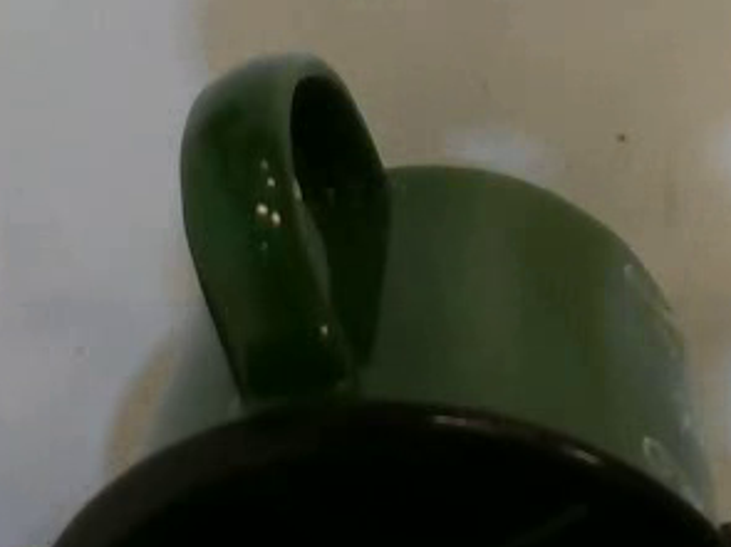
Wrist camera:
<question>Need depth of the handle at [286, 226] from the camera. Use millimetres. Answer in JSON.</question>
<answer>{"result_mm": 137}</answer>
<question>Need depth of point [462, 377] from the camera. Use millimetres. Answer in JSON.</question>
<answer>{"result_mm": 144}</answer>
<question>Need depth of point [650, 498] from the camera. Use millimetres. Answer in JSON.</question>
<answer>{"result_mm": 144}</answer>
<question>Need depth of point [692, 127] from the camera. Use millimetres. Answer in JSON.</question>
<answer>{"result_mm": 240}</answer>
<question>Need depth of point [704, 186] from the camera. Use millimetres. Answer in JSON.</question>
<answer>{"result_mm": 242}</answer>
